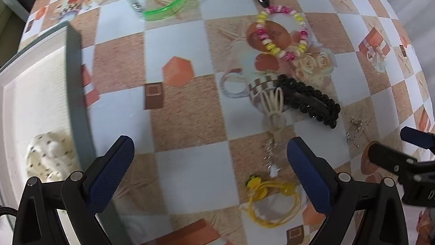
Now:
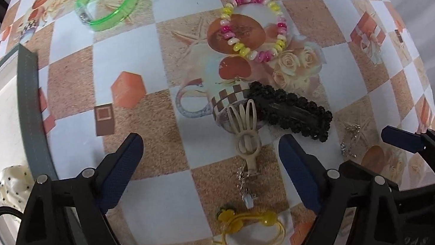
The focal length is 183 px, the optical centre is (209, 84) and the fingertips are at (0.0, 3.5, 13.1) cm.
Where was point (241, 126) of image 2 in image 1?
[271, 108]
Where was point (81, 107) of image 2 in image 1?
[131, 83]
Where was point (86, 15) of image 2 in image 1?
[140, 5]
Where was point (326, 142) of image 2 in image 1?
[335, 129]
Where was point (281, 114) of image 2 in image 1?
[301, 101]
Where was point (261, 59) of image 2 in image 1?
[287, 57]
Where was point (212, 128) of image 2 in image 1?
[248, 107]
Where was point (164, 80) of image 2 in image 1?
[210, 66]
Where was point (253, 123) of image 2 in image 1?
[280, 106]
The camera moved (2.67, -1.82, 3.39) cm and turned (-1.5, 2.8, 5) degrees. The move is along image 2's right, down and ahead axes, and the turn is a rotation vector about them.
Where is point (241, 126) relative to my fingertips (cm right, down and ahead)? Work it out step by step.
Match in image 1: (271, 108)
Lens distortion: small
With the camera's turn undone = (271, 108) rotated by (1.5, -2.8, -5) degrees = (263, 98)
Shift in y = 98 − 126 = -28 px
Pixels from centre = 98 − 84 = 14 px
Depth = (focal length × move down − pixels from centre × move ahead) ÷ shift = (183 × (-1.82) − 14 × 3.39) ÷ (-28) = (-333.06 − 47.46) ÷ (-28) = -380.52 ÷ (-28) = 13.6 cm
Right of the camera = (x − centre x) × depth ÷ focal length = (241 − 209) × 13.6 ÷ 183 = 2.4 cm
Down from the camera = (y − centre y) × depth ÷ focal length = (126 − 84) × 13.6 ÷ 183 = 3.1 cm
Offset = (right, down, depth) − fingertips = (2.4, 3.1, 13.6) − (0.0, 3.5, 13.1) = (2.4, -0.4, 0.5) cm
Is that point where the fingertips would close? maybe
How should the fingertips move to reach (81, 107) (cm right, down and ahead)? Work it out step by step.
Match in image 1: (131, 83)
Lens distortion: too large to triangulate
Depth by eye ≈ 13.2 cm
Right of the camera ≈ -11.3 cm
Down from the camera ≈ 2.0 cm
Offset = (right, down, depth) − fingertips = (-11.3, 2.0, 13.2) − (0.0, 3.5, 13.1) = (-11.3, -1.5, 0.1) cm
Is that point where the fingertips would close? no
